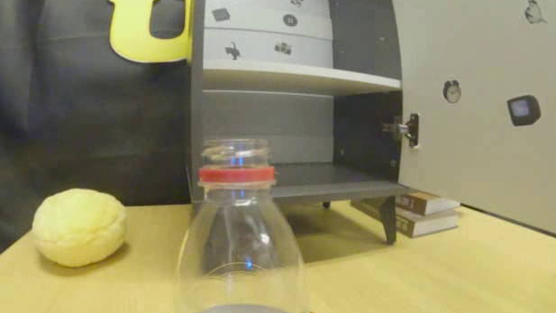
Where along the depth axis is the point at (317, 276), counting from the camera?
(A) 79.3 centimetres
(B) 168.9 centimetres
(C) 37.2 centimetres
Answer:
C
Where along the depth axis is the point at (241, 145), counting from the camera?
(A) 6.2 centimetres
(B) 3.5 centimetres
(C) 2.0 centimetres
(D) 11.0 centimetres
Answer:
D
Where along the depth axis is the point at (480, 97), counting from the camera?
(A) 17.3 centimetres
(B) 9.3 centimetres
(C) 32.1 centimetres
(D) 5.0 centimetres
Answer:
C
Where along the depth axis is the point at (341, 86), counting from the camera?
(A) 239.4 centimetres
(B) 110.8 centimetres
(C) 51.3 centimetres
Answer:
C
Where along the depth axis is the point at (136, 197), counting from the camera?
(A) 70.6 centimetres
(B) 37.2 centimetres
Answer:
A
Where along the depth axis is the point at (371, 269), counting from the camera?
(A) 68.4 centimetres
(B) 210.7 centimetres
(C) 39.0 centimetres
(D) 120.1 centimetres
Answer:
C
